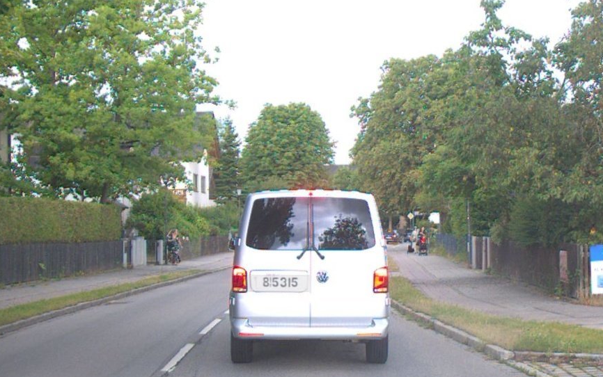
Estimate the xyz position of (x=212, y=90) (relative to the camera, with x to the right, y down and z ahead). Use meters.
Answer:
(-3.33, -3.49, 42.73)

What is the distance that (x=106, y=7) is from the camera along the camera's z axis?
4390 cm

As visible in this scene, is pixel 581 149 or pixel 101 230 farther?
pixel 101 230

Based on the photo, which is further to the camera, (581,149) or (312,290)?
(581,149)

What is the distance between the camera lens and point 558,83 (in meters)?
20.6

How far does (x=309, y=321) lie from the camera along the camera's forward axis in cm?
1226

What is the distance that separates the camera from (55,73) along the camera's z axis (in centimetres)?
3921

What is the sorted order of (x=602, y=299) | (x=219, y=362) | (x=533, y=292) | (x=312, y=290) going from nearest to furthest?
(x=312, y=290) → (x=219, y=362) → (x=602, y=299) → (x=533, y=292)

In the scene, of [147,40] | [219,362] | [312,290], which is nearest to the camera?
[312,290]

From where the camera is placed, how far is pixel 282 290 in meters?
12.3

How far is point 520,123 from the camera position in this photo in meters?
23.0

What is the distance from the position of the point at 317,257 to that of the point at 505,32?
12.3 meters

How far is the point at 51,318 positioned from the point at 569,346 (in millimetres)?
11674

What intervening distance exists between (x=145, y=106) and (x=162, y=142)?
3.19m

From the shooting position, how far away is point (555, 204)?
23329mm

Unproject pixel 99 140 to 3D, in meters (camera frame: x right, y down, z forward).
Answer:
(-7.45, -1.69, 42.02)

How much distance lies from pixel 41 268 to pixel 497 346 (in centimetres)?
2101

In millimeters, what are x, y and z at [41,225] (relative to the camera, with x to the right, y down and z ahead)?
(-7432, 1024, 32543)

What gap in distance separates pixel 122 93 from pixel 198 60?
4.42m

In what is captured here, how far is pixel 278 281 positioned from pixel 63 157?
28.0 meters

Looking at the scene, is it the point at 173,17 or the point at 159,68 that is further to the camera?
the point at 173,17

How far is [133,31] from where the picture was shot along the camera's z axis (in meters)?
40.8

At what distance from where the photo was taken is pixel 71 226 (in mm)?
35711
